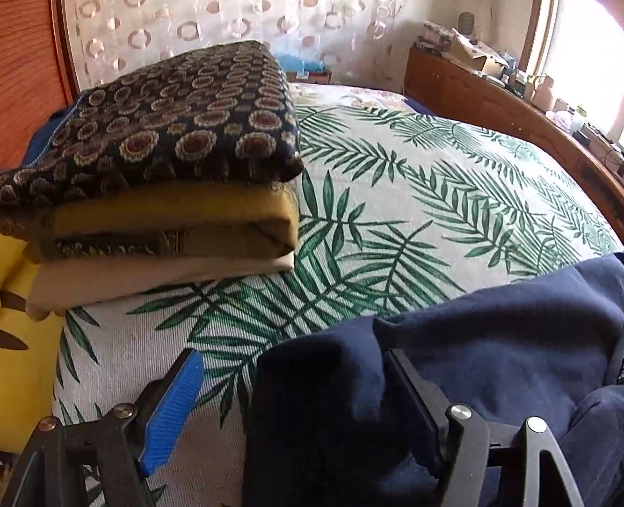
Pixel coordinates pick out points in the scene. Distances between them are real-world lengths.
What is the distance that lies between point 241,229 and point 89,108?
16.9 centimetres

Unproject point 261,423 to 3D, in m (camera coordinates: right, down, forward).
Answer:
(-0.018, 0.063, 0.094)

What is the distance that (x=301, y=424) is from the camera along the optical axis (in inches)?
3.69

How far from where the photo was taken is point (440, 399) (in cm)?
7.6

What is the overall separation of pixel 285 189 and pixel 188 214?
0.140 feet

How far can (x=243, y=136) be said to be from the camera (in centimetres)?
10.2

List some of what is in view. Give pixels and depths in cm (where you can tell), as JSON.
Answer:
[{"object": "navy garment", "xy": [510, 365], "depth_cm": 11.4}, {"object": "bed", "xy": [416, 210], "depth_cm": 20.1}, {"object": "yellow cushion", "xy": [4, 318]}]

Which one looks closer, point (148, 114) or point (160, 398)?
point (160, 398)

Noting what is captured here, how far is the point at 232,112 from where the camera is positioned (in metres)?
0.111

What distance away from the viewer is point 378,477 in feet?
0.261

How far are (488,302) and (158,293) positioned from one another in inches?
6.68

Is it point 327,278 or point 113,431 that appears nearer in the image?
point 113,431

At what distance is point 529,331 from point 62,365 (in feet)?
0.800

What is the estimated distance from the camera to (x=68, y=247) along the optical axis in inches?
4.15

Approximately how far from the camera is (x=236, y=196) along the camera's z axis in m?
0.114

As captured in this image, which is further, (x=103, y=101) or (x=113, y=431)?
(x=103, y=101)

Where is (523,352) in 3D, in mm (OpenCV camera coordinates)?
(115, 49, 118)

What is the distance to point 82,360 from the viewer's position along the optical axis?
95 mm
